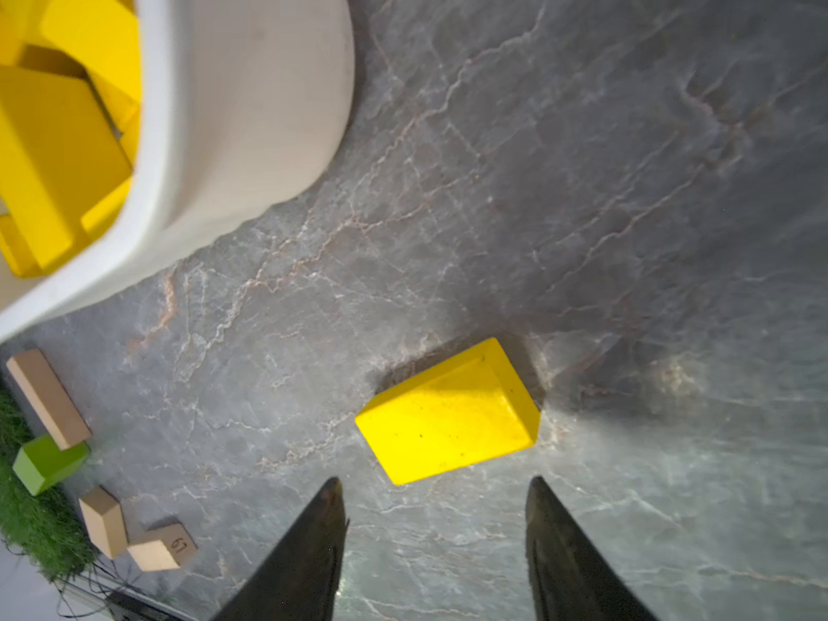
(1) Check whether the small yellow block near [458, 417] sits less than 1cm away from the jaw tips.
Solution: no
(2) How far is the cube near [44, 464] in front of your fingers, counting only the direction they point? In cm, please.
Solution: roughly 12cm
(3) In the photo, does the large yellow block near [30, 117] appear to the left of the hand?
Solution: yes
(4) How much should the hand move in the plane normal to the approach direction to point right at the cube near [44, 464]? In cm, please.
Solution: left: 30cm / down: 14cm
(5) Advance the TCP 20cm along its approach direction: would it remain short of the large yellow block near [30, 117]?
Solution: no
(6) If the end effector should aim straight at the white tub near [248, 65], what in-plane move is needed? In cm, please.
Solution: left: 4cm / up: 10cm
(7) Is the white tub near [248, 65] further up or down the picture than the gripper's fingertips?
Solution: up
